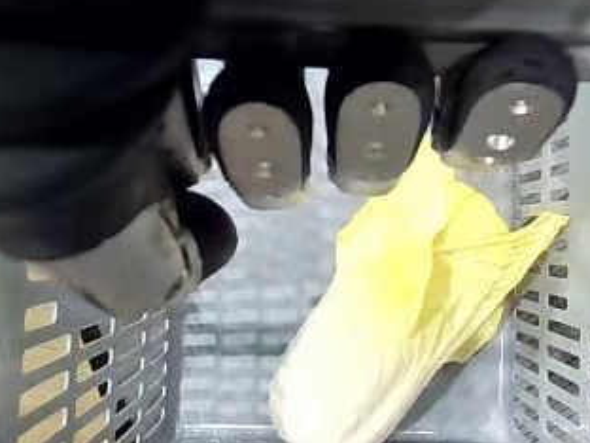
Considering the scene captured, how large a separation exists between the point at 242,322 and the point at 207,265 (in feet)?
0.82

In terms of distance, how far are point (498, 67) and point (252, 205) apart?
0.157ft

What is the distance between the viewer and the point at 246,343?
352 mm

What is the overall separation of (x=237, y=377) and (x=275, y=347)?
0.03 metres

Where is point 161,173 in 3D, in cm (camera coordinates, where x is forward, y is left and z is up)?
(7.5, 1.8, 0.6)

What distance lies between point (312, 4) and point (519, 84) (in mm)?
29

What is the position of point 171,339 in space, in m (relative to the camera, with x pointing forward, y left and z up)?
(0.330, 0.072, -0.068)

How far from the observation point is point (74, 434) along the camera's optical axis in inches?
8.87

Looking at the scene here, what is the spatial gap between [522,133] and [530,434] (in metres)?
0.27

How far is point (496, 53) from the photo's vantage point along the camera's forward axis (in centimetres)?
7.7

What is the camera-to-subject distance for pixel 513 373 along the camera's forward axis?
12.58 inches

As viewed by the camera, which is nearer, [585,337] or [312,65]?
[312,65]

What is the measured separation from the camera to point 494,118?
0.271 ft

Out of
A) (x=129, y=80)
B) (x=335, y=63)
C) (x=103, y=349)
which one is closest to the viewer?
(x=129, y=80)

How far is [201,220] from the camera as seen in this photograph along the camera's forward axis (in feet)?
0.33

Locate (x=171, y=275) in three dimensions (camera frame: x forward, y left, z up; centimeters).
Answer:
(9.6, 2.1, -0.9)

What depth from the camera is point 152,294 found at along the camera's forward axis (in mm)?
97

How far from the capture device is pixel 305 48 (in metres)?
0.08

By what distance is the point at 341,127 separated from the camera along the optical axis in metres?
0.09

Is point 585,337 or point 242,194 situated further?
point 585,337

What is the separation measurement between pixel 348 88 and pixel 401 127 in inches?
0.44

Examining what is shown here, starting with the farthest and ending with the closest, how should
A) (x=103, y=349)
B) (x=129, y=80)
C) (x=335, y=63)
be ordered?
(x=103, y=349) > (x=335, y=63) > (x=129, y=80)
